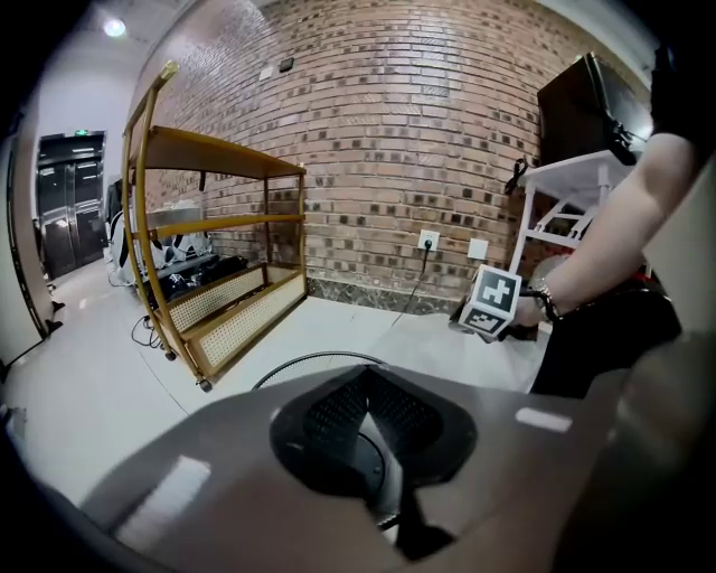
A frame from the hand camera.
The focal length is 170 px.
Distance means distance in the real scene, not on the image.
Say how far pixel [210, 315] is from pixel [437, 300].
41.9 in

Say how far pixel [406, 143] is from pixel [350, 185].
12.2 in

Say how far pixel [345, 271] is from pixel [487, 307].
28.8 in

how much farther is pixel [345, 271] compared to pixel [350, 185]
6.4 in

